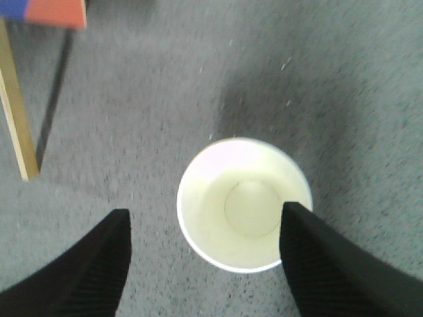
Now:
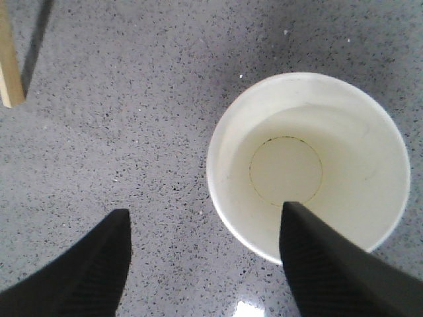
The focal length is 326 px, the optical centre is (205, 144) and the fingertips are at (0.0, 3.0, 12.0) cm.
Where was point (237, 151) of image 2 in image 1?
[206, 195]
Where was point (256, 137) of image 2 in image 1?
[224, 182]
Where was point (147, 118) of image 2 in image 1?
[139, 177]
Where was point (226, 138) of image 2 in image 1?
[192, 187]
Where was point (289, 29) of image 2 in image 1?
[243, 99]
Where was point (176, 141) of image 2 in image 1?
[164, 193]
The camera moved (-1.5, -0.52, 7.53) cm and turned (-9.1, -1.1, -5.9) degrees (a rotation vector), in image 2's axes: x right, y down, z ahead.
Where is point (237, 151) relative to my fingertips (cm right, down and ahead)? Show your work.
In image 1: (206, 195)
Lens distortion: small
Without the rotation = (206, 195) rotated by (9.1, 1.1, 5.9) degrees = (210, 143)
Disparity in x = 210 - 237 = -27 px
Pixels from centre = 210 - 205 = 5 px
Depth = (focal length * move right - pixels from centre * move ahead) / disparity = (326 * (-1.5) - 5 * 7.53) / (-27) = (-489 - 37.65) / (-27) = -526.65 / (-27) = 19.5 cm
Right of the camera = (x - centre x) * depth / focal length = (237 - 205) * 19.5 / 326 = 1.9 cm
Down from the camera = (y - centre y) * depth / focal length = (151 - 144) * 19.5 / 326 = 0.4 cm
Offset = (right, down, depth) - fingertips = (1.9, 0.4, 19.5) - (0.0, 3.0, 12.0) = (1.9, -2.6, 7.5) cm
Would closing now pinch that exact spot? no
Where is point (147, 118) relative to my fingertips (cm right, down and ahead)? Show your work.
In image 1: (139, 177)
Lens distortion: small
Without the rotation = (139, 177) rotated by (9.1, 1.1, 5.9) degrees = (145, 119)
Disparity in x = 145 - 147 = -2 px, too small to triangulate
Estimated depth: about 30.0 cm
Right of the camera = (x - centre x) * depth / focal length = (147 - 205) * 30.0 / 326 = -5.3 cm
Down from the camera = (y - centre y) * depth / focal length = (118 - 144) * 30.0 / 326 = -2.4 cm
Offset = (right, down, depth) - fingertips = (-5.3, -2.4, 30.0) - (0.0, 3.0, 12.0) = (-5.3, -5.4, 18.0) cm
Would closing now pinch that exact spot? no
